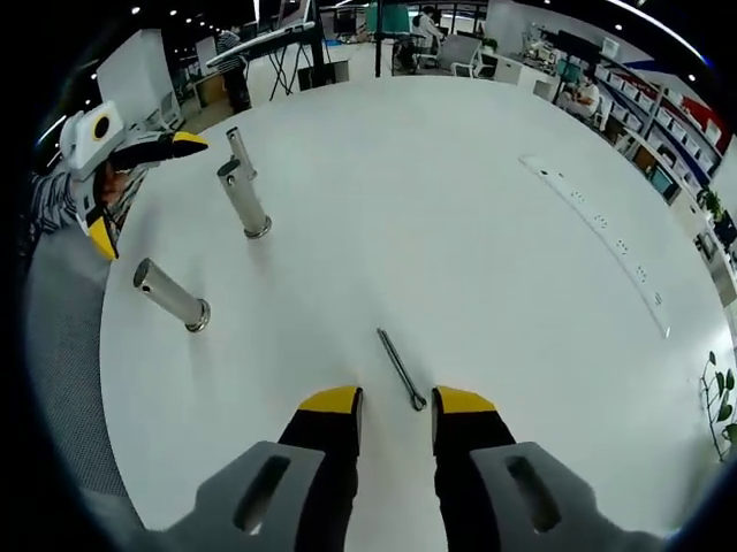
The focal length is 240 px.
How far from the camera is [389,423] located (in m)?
0.116

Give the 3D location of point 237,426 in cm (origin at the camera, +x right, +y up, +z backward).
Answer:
(-8.9, -8.8, -10.9)

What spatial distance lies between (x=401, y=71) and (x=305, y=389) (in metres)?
3.077

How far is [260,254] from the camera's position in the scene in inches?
6.76

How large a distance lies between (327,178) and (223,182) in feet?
0.359

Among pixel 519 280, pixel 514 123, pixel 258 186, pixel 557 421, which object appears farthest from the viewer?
pixel 514 123

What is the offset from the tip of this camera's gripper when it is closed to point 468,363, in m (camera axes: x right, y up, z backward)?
(0.046, 0.013, -0.008)

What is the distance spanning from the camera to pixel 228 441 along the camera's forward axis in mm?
103

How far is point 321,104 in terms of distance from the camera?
1.122 ft

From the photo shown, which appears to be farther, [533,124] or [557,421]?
[533,124]

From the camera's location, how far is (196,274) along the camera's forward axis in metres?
0.162

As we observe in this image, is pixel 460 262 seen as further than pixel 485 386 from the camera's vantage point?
Yes

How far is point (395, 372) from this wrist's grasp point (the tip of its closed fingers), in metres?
0.012

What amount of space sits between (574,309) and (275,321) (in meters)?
0.221

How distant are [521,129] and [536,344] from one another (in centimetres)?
39.0

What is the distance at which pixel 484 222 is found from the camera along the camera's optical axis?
0.626 ft

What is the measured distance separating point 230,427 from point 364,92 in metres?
0.539

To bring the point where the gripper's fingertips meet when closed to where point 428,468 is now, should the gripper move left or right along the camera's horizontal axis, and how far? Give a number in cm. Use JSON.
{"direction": "right", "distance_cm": 2.0}

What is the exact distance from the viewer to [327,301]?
0.501 feet

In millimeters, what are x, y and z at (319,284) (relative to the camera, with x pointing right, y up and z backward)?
(-43, -2, -159)

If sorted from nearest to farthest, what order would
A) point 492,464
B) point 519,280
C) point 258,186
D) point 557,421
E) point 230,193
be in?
point 492,464 → point 557,421 → point 230,193 → point 519,280 → point 258,186

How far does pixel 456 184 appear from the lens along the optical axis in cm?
21.6

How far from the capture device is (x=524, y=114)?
381 mm

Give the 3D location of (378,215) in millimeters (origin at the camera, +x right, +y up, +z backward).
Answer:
(-5, 53, -191)

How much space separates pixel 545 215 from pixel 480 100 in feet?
1.246

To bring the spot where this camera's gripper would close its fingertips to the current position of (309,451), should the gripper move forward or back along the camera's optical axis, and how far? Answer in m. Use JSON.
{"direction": "back", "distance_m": 0.065}

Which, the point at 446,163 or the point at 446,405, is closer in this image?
the point at 446,405
